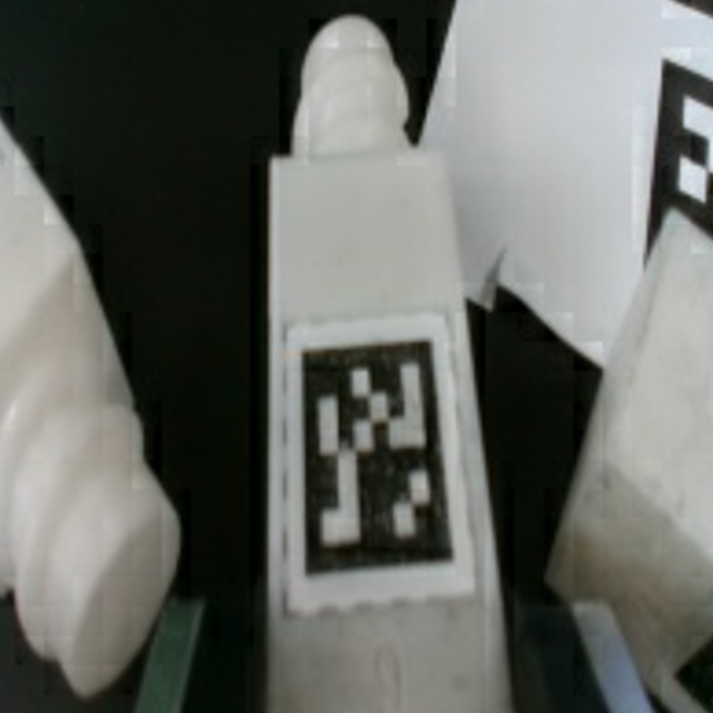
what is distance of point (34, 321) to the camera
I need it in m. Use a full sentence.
Looking through the camera, point (34, 321) is about 0.089 m away.

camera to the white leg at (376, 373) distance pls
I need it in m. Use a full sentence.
The white leg at (376, 373) appears at a camera distance of 0.074 m.

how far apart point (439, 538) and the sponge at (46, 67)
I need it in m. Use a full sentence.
I can't find the sponge in this picture.

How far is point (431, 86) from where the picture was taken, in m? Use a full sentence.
The distance between the lens and point (431, 86) is 0.145 m.

